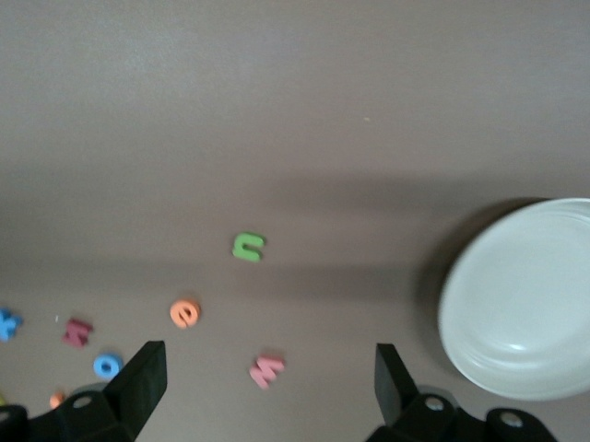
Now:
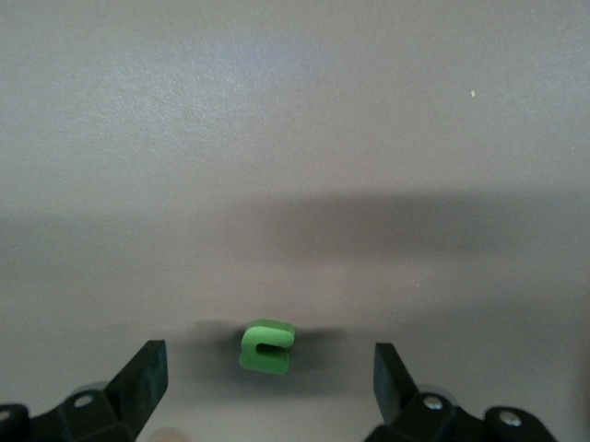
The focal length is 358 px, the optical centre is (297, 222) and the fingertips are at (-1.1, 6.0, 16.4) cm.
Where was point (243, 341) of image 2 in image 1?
[235, 241]
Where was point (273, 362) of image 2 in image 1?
[251, 254]
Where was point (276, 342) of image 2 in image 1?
[254, 244]
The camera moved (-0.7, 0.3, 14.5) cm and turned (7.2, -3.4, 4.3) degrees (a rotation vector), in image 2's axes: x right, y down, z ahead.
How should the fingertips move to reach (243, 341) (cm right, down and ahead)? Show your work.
Match in image 1: (235, 241)
Lens distortion: small
Corrected for the turn = (235, 241) rotated by (-7.2, 3.4, -4.3) degrees = (259, 290)
Shift in y = 290 − 341 = -51 px
Pixels from centre = 290 − 222 = 68 px
Depth = (focal length × move down − pixels from centre × move ahead) / shift = (358 × 0.3 − 68 × 14.5) / (-51) = (107.4 − 986) / (-51) = -878.6 / (-51) = 17.2 cm
Right of the camera = (x − centre x) × depth / focal length = (243 − 297) × 17.2 / 358 = -2.6 cm
Down from the camera = (y − centre y) × depth / focal length = (341 − 222) × 17.2 / 358 = 5.7 cm
Offset = (right, down, depth) − fingertips = (-2.6, 5.7, 17.2) − (-1.1, 6.0, 16.4) = (-1.5, -0.3, 0.8) cm
Between the fingers? maybe
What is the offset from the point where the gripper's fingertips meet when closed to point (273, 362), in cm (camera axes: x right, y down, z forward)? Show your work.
Match in image 1: (251, 254)
Lens distortion: small
Corrected for the turn = (251, 254) rotated by (-7.2, 3.4, -4.3) degrees = (276, 302)
Shift in y = 302 − 362 = -60 px
Pixels from centre = 302 − 222 = 80 px
Depth = (focal length × move down − pixels from centre × move ahead) / shift = (358 × 0.3 − 80 × 14.5) / (-60) = (107.4 − 1160) / (-60) = -1052.6 / (-60) = 17.5 cm
Right of the camera = (x − centre x) × depth / focal length = (273 − 297) × 17.5 / 358 = -1.2 cm
Down from the camera = (y − centre y) × depth / focal length = (362 − 222) × 17.5 / 358 = 6.8 cm
Offset = (right, down, depth) − fingertips = (-1.2, 6.8, 17.5) − (-1.1, 6.0, 16.4) = (-0.1, 0.8, 1.1) cm
Between the fingers? maybe
